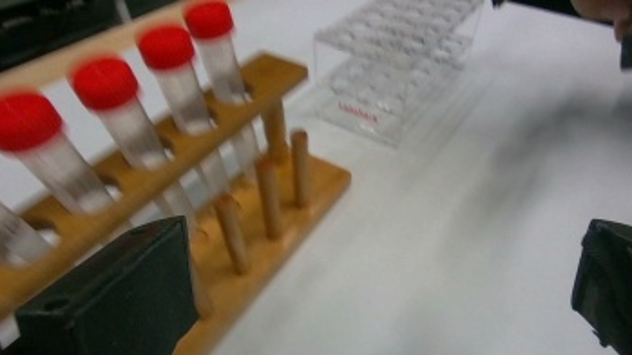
> To grasp the red cap at <104, 84>, what opening width is needed?
Approx. 2.0cm.
> distance from camera to the red cap at <104, 84>?
Approx. 13.5cm.
